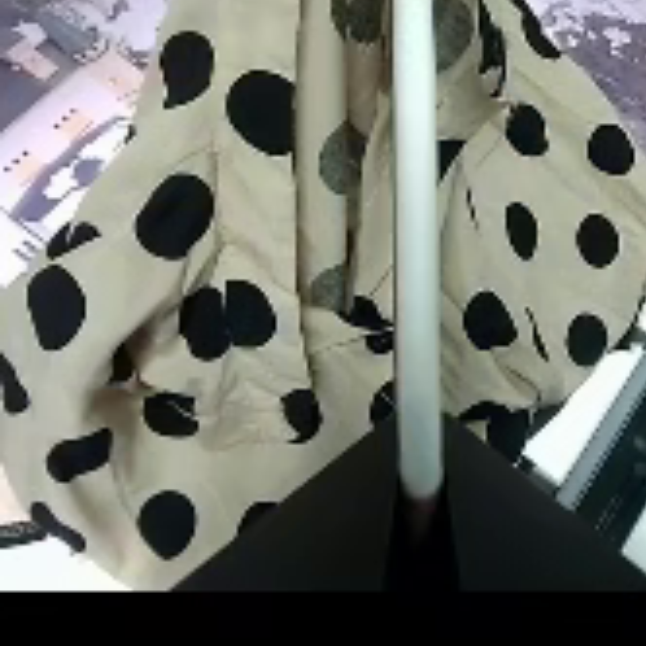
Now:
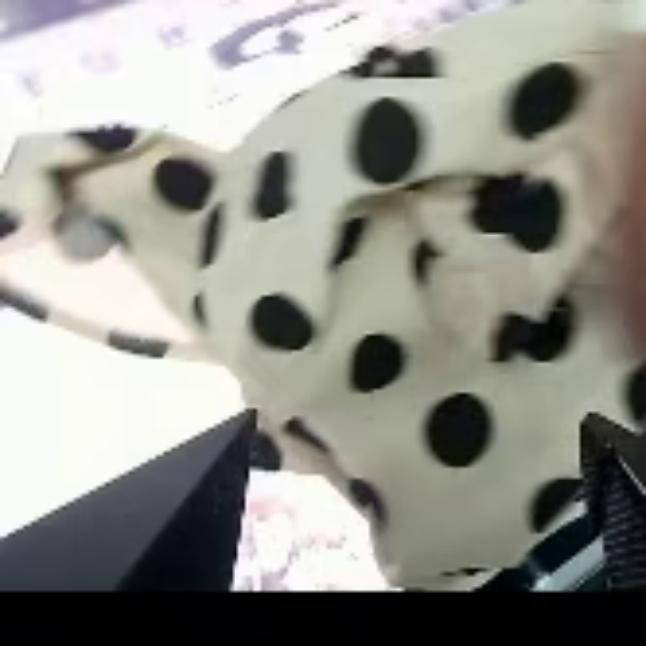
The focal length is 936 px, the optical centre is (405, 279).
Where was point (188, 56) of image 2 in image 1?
[2, 231]
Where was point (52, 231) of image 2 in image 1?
out of view
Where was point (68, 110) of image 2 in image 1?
out of view
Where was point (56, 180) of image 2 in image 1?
out of view
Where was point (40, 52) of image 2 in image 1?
out of view
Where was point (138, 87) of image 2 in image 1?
out of view
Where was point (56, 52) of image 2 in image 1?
out of view
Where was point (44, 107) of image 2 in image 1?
out of view
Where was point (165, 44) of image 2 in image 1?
out of view
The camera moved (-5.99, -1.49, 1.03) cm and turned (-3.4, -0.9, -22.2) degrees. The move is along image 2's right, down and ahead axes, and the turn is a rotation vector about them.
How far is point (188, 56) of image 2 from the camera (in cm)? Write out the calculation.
In image 1: (2, 231)
Lens distortion: small
Without the rotation = (2, 231) rotated by (3.4, 0.9, 22.2) degrees = (74, 30)
Parallax in x = 74 - 188 = -114 px
Pixels from centre = 74 - 405 = -331 px
Depth = (focal length * move right - pixels from centre * move ahead) / parallax = (936 * (-5.99) - (-331) * 1.03) / (-114) = (-5606.64 - (-340.93)) / (-114) = -5265.71 / (-114) = 46.2 cm
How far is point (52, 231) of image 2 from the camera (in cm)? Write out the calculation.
In image 1: out of view, so can't triangulate
Estimated depth ≈ 40.1 cm
